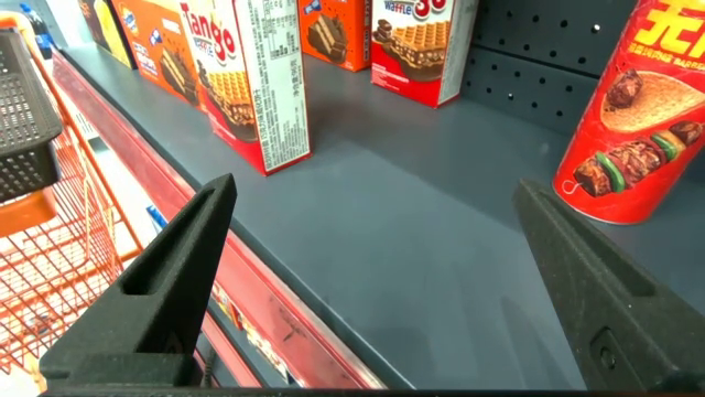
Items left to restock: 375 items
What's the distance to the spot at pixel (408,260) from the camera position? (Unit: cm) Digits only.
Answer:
24.5
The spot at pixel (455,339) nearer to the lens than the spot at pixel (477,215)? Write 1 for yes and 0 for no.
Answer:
1
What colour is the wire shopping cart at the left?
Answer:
Orange.
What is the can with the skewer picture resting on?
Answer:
The can is resting on the shelf.
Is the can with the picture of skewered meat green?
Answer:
No, it's red.
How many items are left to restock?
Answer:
There are 375 items left to restock.
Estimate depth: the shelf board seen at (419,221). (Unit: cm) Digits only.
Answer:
27.3
